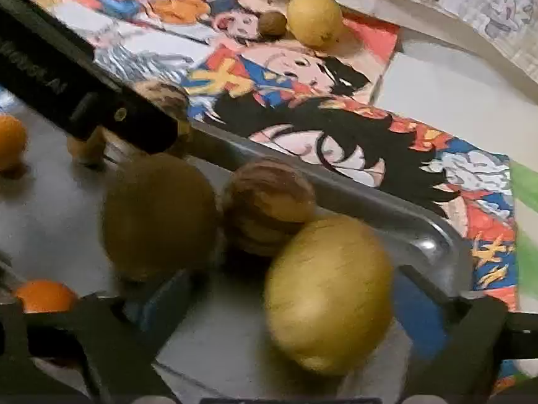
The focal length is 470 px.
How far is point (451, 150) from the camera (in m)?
0.35
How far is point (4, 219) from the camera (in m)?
0.22
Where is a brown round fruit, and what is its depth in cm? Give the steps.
Location: (269, 198)
Opposite edges: (227, 241), (297, 170)
Size in the image = sqrt((297 - 227)**2 + (241 - 170)**2) = 100 px
Real size ~ 4.7 cm
Distance from the camera = focal length * real size / size in the image = 470 * 4.7 / 100 = 22.1 cm
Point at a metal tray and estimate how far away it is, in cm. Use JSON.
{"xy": [45, 234], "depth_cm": 21.8}
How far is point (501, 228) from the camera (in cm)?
27.1
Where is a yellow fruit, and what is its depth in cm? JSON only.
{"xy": [327, 287], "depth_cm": 16.0}
